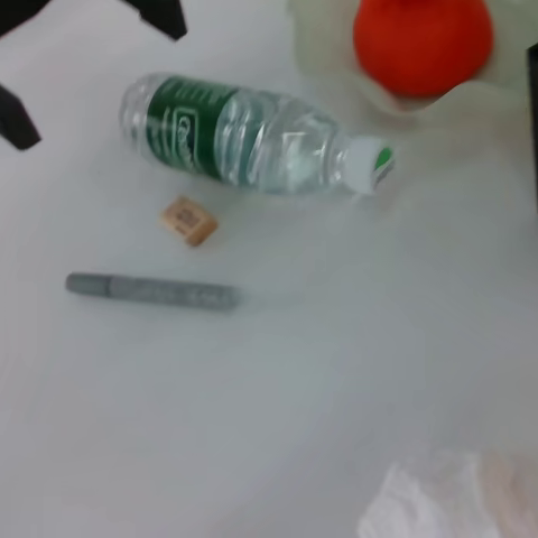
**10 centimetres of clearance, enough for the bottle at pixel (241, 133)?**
Yes.

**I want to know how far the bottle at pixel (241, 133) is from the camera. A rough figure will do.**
38 centimetres.

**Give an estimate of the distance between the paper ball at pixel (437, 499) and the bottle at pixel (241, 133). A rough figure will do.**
22 centimetres.

